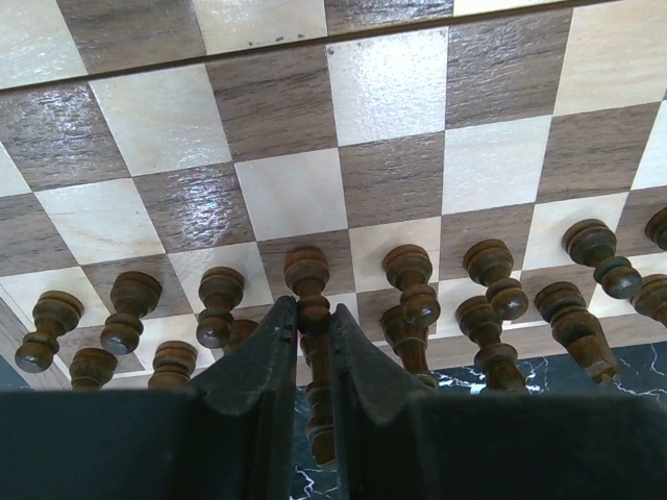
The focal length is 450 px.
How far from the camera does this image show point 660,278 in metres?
0.171

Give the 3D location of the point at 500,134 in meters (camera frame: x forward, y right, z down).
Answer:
(0.131, 0.048, -0.033)

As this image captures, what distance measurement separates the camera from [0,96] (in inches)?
4.45

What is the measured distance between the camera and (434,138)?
13.0cm

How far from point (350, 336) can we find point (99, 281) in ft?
0.324

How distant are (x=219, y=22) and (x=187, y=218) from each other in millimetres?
59

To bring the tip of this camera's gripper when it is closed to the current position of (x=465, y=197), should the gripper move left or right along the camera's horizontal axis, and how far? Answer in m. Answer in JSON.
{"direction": "right", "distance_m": 0.048}

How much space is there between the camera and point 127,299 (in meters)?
0.147

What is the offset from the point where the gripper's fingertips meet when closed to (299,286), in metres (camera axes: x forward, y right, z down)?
(0.001, -0.004, -0.007)

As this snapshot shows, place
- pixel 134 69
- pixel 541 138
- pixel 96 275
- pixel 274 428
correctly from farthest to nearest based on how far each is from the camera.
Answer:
pixel 96 275
pixel 541 138
pixel 134 69
pixel 274 428

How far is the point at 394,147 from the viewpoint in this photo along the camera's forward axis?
131mm

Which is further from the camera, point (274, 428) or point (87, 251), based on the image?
point (87, 251)

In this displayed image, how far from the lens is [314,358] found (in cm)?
15.4

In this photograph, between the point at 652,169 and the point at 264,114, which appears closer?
the point at 264,114

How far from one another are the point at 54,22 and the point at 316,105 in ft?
0.215

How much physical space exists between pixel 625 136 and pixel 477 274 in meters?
0.059

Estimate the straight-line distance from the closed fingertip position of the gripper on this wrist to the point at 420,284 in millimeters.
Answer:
36

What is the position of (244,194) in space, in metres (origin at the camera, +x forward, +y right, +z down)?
(0.137, -0.027, -0.017)

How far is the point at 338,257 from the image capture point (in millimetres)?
156

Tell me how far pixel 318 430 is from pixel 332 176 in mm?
80

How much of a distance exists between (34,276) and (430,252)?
137 mm

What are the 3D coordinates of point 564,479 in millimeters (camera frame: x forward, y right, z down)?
(30, 15, 15)

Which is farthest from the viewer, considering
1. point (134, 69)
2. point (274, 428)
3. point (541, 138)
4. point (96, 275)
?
point (96, 275)

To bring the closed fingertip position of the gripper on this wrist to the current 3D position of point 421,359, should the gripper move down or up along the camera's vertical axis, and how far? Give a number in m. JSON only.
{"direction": "down", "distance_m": 0.020}

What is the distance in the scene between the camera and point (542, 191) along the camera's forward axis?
0.474 ft

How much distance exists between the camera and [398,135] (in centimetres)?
12.9

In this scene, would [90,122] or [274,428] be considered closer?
[274,428]
